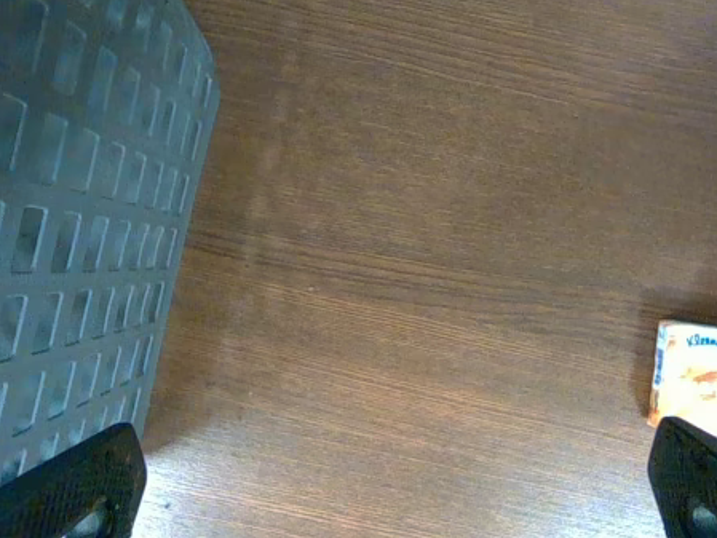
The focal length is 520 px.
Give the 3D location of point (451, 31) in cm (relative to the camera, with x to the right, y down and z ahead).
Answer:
(7.0, -17.8, 38.2)

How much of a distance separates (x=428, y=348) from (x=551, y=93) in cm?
20.9

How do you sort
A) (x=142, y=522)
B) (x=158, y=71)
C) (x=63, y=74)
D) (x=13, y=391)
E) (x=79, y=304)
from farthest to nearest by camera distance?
(x=142, y=522), (x=158, y=71), (x=79, y=304), (x=13, y=391), (x=63, y=74)

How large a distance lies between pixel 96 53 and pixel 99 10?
17 millimetres

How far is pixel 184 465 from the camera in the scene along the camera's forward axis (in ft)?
1.321

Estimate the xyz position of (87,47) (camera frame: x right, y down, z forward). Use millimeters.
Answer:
(-111, -92, 222)

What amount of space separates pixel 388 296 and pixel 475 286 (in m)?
0.064

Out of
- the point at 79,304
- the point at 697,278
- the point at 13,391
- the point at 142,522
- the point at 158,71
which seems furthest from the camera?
the point at 142,522

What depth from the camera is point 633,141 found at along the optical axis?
36.3 centimetres

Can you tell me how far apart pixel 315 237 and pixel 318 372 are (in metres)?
0.101

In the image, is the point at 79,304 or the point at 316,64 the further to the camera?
the point at 316,64

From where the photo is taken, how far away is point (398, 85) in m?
0.386

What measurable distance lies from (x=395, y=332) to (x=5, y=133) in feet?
0.862

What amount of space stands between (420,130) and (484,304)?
0.137 m

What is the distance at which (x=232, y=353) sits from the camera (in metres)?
0.399

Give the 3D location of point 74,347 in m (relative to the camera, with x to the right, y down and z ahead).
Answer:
(-0.142, 0.039, 0.272)

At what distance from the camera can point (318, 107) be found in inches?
15.49

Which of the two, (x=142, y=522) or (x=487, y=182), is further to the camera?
(x=142, y=522)

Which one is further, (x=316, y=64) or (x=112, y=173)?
(x=316, y=64)

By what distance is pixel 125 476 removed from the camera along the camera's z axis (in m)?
0.092

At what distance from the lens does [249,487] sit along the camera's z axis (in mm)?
396

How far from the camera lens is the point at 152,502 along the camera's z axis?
1.332 ft

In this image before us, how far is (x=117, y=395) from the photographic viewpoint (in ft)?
1.115
